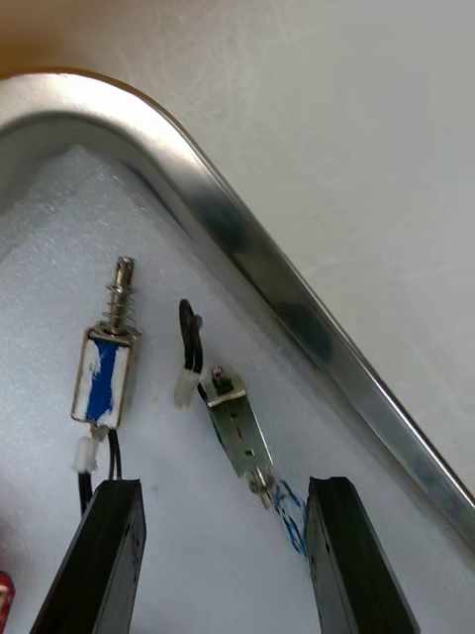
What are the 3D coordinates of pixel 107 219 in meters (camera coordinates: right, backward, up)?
(-0.038, -0.123, 0.028)

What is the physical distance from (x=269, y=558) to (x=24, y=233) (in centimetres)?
15.6

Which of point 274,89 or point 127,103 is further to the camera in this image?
point 274,89

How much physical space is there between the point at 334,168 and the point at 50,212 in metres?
0.093

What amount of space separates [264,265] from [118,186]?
5.4cm

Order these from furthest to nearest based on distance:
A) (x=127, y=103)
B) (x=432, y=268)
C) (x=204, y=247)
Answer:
(x=432, y=268)
(x=204, y=247)
(x=127, y=103)

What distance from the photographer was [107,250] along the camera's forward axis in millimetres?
125

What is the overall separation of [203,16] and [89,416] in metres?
0.127

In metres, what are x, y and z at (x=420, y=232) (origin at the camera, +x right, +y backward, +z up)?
(0.069, -0.138, 0.027)

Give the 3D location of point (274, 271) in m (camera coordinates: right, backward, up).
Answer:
(0.012, -0.104, 0.009)

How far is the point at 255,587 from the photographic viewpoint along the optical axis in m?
0.164

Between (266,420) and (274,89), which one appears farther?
(266,420)

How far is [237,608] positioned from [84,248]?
16.2 cm

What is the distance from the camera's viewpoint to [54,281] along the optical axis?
0.126 metres

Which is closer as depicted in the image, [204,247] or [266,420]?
[204,247]

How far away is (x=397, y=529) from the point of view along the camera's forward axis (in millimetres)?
164

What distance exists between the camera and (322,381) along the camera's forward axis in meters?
0.142

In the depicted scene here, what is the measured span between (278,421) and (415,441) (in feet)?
0.154

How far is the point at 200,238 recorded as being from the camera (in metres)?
0.116

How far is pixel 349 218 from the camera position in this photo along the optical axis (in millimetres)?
134

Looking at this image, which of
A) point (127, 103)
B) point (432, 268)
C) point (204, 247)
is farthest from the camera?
point (432, 268)

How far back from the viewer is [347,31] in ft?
0.394

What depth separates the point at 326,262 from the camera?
137mm
